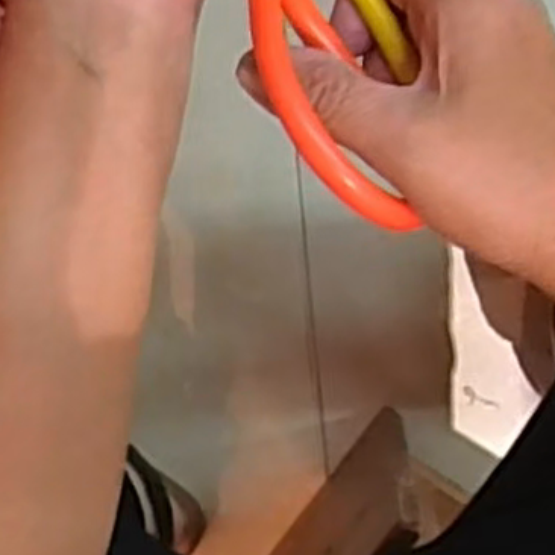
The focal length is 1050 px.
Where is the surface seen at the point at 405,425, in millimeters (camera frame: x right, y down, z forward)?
(97, 112, 824)

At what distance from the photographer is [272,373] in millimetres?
829

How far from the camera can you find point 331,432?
82.9 cm

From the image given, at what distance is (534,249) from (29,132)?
15.0 centimetres

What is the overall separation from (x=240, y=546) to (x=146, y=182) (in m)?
0.563

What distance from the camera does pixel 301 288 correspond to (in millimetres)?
825

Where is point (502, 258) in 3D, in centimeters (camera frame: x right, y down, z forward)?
(6.3, -0.6, 30.0)

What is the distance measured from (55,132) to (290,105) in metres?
0.073

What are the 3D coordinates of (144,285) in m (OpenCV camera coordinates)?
(-0.041, 0.002, 0.325)

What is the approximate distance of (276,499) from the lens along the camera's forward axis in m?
0.831

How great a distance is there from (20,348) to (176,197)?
1.701 feet

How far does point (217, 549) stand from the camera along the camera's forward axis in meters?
0.834

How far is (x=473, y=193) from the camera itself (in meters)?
0.290

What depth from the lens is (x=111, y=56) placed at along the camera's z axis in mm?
311

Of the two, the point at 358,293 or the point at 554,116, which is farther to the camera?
the point at 358,293

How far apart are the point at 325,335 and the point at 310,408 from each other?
0.057 m

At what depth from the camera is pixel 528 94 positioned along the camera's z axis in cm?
29.7

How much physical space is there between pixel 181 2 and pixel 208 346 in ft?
1.732

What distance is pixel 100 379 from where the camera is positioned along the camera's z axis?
32.1cm

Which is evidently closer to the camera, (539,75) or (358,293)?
(539,75)
